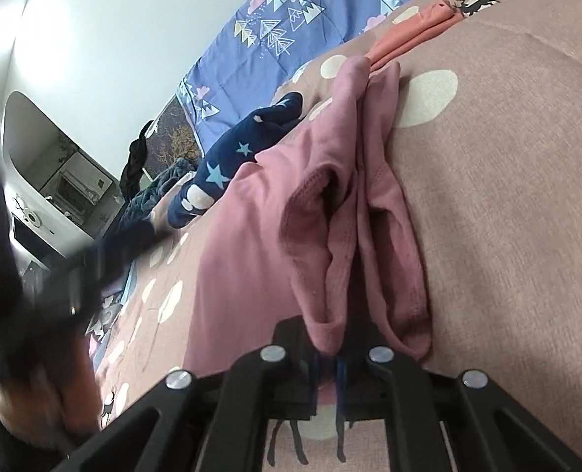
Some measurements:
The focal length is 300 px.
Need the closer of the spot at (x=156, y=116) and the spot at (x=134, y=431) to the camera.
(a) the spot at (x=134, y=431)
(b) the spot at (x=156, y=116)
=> a
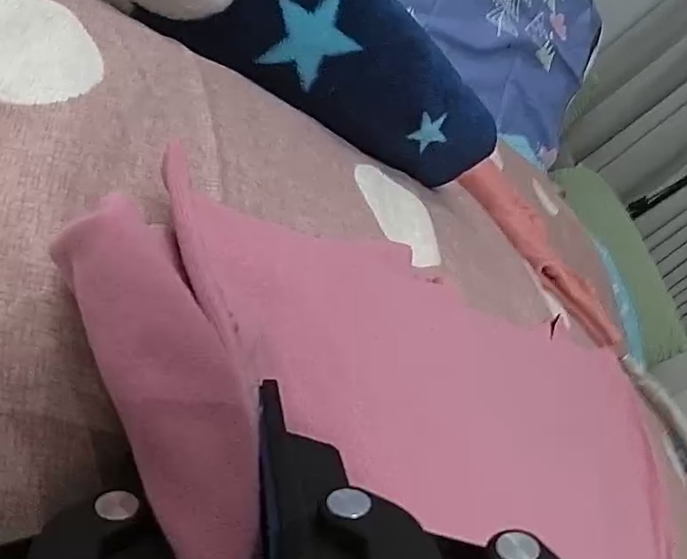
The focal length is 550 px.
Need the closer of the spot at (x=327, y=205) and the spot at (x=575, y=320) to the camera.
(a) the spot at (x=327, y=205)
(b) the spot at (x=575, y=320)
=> a
